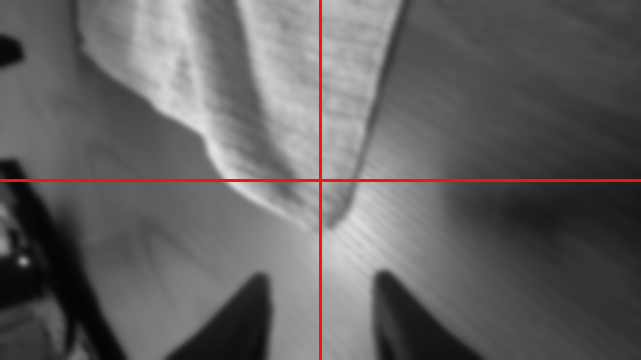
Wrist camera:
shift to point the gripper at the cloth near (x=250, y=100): Left: 0.04m, then up: 0.04m.
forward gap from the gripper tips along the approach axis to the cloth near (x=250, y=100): 0.10m.
